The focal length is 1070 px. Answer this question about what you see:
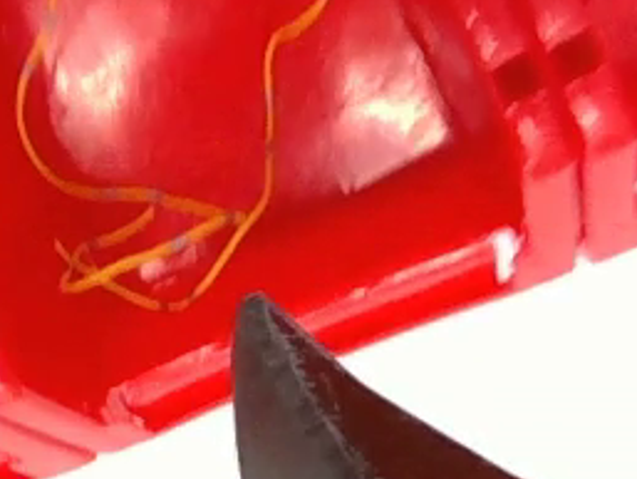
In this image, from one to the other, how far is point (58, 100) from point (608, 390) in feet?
0.538

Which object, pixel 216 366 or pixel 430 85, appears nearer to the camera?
pixel 216 366

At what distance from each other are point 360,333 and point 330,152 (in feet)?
0.163

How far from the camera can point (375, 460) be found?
3.60 inches

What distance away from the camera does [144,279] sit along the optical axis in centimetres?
27.3

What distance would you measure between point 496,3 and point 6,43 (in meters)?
0.130

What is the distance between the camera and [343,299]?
245 millimetres

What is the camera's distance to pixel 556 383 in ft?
0.991

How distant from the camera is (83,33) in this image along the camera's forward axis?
0.262m

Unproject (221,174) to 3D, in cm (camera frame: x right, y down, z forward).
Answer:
(-2.6, -1.7, 27.6)

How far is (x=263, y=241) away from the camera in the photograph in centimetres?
27.6

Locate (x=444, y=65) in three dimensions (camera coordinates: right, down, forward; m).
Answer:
(0.028, -0.042, 0.262)

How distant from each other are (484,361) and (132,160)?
108mm

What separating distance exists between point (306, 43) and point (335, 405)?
6.88 inches

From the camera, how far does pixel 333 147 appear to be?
27.4 centimetres

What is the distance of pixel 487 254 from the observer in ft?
0.797

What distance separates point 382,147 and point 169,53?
5.8cm

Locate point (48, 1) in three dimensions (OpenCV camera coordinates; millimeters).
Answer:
(-68, -60, 259)

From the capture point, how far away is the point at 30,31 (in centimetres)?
26.0

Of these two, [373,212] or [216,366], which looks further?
[373,212]
